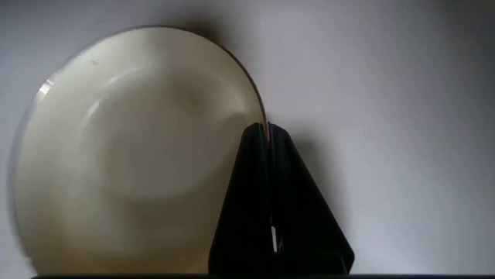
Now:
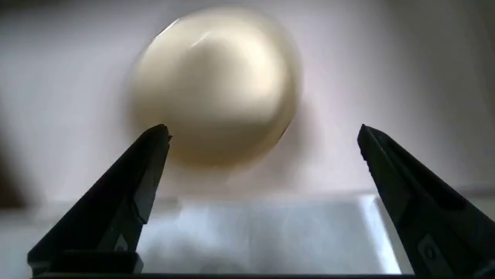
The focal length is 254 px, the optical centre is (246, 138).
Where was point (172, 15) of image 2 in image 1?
[102, 25]
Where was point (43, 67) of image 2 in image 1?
out of view
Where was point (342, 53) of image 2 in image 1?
[350, 76]
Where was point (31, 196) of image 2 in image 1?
out of view
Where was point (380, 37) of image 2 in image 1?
[407, 50]
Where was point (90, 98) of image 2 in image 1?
out of view
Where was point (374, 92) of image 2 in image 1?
[403, 137]
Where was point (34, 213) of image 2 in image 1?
out of view
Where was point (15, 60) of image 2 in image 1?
out of view
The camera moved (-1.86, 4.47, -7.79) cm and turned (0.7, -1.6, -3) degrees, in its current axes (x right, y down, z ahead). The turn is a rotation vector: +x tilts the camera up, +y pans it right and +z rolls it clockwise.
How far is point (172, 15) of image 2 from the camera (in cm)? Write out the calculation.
Same point in image 1: (102, 25)
Lens distortion: small
Corrected for the turn = (102, 25) rotated by (-0.7, 1.6, 3) degrees = (118, 23)
Parallax in x = 118 - 172 = -54 px
Pixels from centre = 118 - 246 = -128 px
Depth = (focal length × move right - pixels from centre × move ahead) / parallax = (254 × (-1.86) - (-128) × (-7.79)) / (-54) = (-472.44 - 997.12) / (-54) = -1469.56 / (-54) = 27.2 cm
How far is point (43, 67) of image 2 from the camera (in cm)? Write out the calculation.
Same point in image 1: out of view, so can't triangulate
Depth ≈ 27.7 cm
